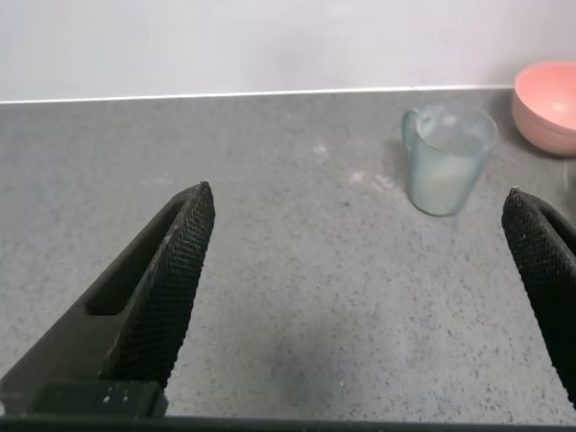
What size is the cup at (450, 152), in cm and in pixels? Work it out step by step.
Real span: about 12.7 cm
Edge pixels: (450, 103), (450, 215)
Apparent span = 215 - 103 = 112 px
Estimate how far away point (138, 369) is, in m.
0.075
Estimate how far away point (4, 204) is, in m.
0.511
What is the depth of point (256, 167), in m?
0.532
